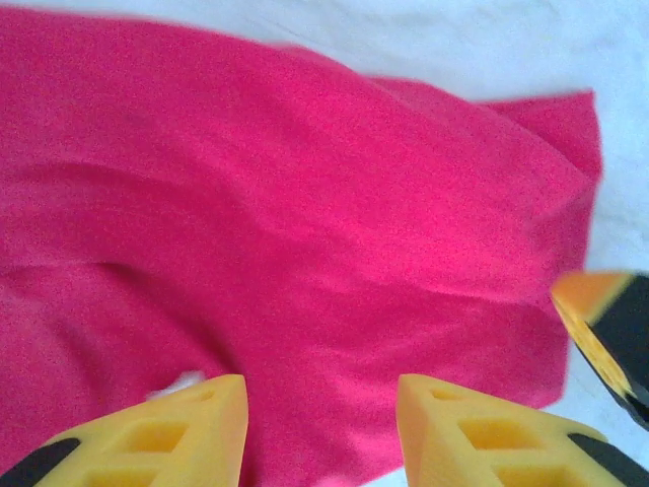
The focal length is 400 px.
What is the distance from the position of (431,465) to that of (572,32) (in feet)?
0.85

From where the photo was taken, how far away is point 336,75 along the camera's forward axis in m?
0.17

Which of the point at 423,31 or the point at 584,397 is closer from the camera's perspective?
the point at 423,31

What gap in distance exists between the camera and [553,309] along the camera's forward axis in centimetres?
27.3

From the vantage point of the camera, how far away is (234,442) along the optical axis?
0.08m

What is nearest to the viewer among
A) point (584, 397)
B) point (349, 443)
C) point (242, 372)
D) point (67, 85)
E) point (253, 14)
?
point (67, 85)

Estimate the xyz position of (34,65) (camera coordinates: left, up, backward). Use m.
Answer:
(0.096, 0.061, -0.133)

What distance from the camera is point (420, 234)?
8.01 inches

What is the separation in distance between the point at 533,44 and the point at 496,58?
2.8 cm

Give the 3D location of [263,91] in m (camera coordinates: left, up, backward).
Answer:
(0.022, 0.062, -0.160)

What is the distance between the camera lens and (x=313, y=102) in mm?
165

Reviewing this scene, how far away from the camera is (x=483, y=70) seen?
0.688 feet

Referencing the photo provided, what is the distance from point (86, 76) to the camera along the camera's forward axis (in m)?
0.14

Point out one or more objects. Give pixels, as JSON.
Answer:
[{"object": "white tag", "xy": [177, 384]}]

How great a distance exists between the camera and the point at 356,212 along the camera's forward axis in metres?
0.19

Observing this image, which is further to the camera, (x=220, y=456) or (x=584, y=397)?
(x=584, y=397)

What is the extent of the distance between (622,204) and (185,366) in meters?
0.31

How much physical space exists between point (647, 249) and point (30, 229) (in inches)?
15.94
